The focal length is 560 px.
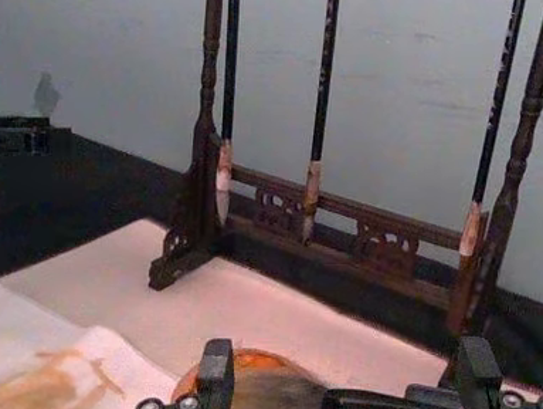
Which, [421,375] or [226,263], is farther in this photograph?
[226,263]

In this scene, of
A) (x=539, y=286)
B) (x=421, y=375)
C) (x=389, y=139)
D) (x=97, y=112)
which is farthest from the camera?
(x=97, y=112)

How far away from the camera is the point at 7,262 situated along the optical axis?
524 mm

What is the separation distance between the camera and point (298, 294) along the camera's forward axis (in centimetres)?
49.4

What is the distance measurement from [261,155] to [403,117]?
0.628 feet

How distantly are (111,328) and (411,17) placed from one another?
14.73 inches

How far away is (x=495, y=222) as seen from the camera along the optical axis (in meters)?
0.35

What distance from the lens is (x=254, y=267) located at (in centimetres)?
53.2

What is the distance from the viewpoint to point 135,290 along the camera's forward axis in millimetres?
491

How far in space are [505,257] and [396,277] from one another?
6.60 inches

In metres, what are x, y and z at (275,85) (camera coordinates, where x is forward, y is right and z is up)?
(0.625, 0.006, 0.133)

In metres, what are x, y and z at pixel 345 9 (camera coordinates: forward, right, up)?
(0.545, 0.074, 0.195)

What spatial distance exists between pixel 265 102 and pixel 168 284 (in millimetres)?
249

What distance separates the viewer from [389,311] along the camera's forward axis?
473mm

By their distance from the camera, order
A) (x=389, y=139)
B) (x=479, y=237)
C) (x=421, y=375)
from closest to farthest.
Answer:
(x=479, y=237)
(x=421, y=375)
(x=389, y=139)

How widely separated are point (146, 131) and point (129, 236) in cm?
24.3

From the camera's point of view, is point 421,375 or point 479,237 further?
point 421,375

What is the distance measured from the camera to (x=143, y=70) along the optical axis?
750mm

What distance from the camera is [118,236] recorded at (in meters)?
0.58

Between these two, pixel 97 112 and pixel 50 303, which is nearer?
pixel 50 303

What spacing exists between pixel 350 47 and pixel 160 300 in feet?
0.99

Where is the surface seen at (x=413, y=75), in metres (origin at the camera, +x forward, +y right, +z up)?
(0.523, 0.137, 0.124)

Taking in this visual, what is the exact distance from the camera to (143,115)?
30.57 inches
